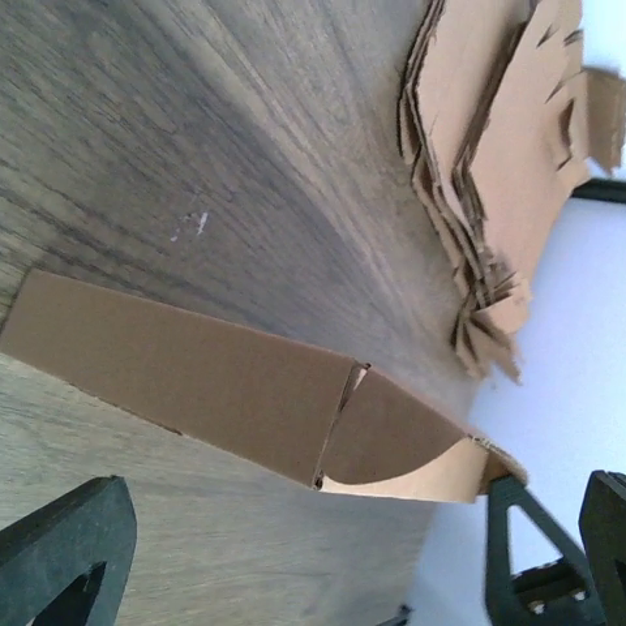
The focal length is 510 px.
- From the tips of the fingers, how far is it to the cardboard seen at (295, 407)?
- approx. 32 millimeters
